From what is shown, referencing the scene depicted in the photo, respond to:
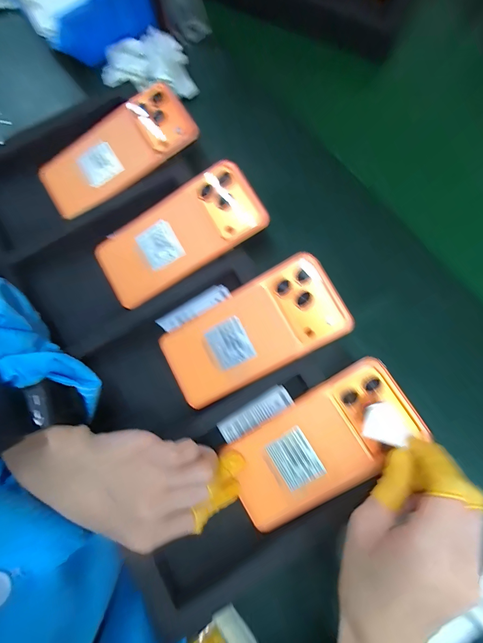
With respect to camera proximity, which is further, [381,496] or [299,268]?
[299,268]

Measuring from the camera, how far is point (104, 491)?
0.208 metres

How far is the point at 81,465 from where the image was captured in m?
0.213

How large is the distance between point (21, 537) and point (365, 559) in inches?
8.88

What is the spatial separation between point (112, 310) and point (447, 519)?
29.6 centimetres

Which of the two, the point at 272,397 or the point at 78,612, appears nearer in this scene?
the point at 78,612

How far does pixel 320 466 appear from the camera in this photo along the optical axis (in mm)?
254

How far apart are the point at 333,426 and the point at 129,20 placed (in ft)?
1.580

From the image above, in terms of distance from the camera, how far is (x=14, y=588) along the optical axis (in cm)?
18.7

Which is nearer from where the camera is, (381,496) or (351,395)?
(381,496)

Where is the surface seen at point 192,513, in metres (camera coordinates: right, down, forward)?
(-0.036, 0.140, 0.223)

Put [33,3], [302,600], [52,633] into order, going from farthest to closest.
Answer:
1. [33,3]
2. [302,600]
3. [52,633]

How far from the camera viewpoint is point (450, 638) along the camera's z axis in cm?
26.0

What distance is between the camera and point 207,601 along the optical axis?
9.59 inches

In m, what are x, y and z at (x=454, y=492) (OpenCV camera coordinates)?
(0.122, 0.098, 0.175)

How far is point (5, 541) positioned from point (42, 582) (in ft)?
0.117

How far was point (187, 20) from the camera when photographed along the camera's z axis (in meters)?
0.366

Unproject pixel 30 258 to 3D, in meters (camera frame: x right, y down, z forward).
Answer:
(-0.204, -0.061, 0.297)

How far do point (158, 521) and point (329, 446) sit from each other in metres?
0.144

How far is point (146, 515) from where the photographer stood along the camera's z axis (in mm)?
203

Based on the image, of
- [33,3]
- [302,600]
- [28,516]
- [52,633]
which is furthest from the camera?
[33,3]

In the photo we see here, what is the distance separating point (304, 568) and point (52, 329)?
0.301 metres

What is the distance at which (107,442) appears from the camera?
0.224m
